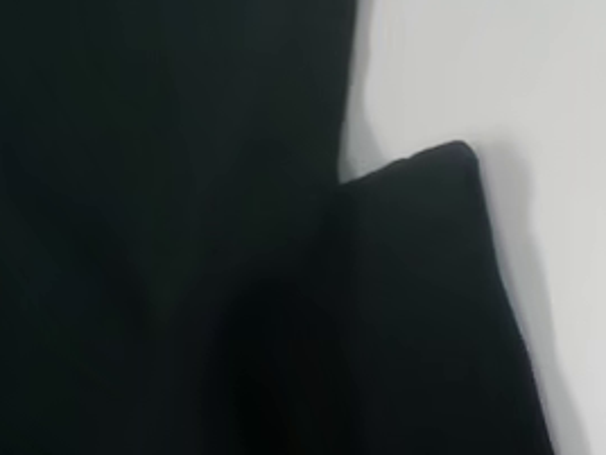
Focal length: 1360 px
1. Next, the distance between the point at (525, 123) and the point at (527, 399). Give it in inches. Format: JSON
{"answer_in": 2.2}
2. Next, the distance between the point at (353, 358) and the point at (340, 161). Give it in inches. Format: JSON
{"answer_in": 1.8}
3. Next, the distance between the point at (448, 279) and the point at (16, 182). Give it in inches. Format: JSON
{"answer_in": 4.5}
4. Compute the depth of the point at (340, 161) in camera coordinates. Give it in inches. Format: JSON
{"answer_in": 11.2}
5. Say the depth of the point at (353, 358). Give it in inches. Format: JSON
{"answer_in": 10.3}
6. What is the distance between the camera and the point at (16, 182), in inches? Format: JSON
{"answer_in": 12.6}
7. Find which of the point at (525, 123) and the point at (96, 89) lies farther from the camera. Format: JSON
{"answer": "point at (96, 89)"}
